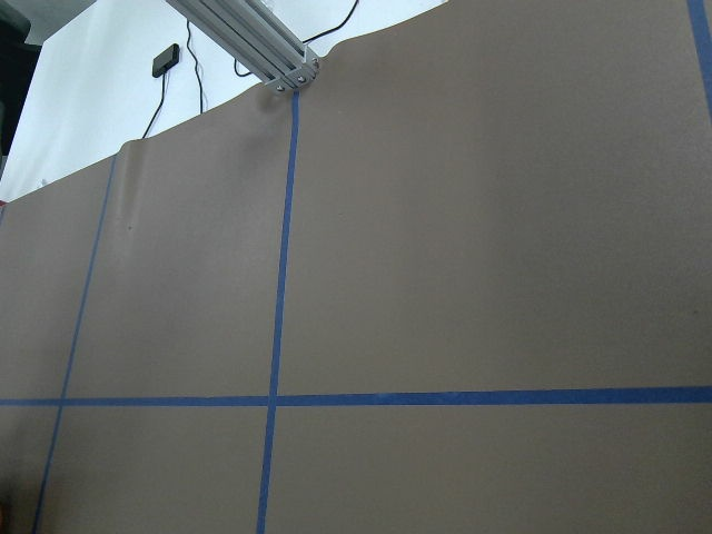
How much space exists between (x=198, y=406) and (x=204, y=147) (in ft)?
1.146

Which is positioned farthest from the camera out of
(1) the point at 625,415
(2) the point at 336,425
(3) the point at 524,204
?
(2) the point at 336,425

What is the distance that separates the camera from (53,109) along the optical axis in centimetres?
135.7

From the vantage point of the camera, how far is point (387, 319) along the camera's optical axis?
0.460 metres

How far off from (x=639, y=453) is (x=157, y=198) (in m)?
0.655

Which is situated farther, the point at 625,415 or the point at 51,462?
the point at 51,462

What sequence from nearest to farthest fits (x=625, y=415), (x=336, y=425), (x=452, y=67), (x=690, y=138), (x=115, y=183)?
1. (x=625, y=415)
2. (x=690, y=138)
3. (x=336, y=425)
4. (x=452, y=67)
5. (x=115, y=183)

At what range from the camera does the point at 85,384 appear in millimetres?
703

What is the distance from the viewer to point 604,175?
1.278 ft

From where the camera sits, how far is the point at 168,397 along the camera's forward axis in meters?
0.597

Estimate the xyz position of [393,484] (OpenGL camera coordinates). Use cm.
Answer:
(3.0, -17.6, -41.2)

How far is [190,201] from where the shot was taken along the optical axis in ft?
2.248

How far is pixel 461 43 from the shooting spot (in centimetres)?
50.4

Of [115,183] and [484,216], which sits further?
[115,183]

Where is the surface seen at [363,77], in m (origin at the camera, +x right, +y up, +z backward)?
(0.008, 0.208, -0.568)

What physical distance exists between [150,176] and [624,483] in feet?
2.300

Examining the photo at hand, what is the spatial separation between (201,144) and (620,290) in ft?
1.847

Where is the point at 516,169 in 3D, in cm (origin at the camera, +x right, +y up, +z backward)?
(13.5, 8.0, -43.2)

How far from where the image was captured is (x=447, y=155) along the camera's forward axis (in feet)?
1.559

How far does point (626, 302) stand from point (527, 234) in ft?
0.295

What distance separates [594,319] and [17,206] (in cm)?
107.8

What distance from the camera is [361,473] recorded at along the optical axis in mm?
431
